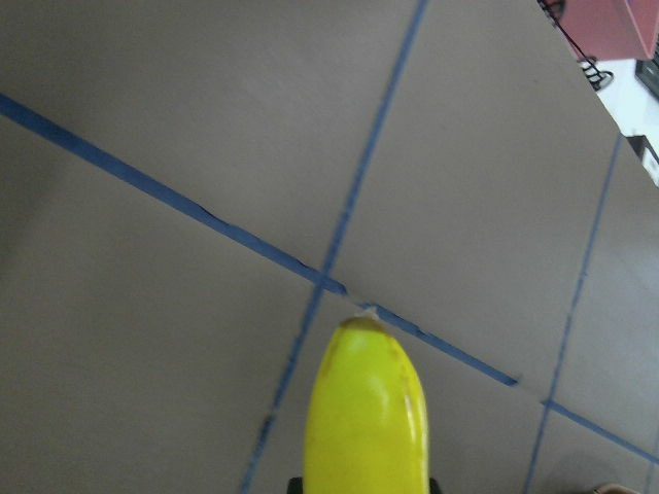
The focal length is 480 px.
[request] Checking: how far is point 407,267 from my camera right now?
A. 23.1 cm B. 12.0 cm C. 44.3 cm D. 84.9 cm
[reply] C
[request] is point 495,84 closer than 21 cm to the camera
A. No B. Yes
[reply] A
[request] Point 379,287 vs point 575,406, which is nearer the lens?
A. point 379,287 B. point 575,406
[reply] A
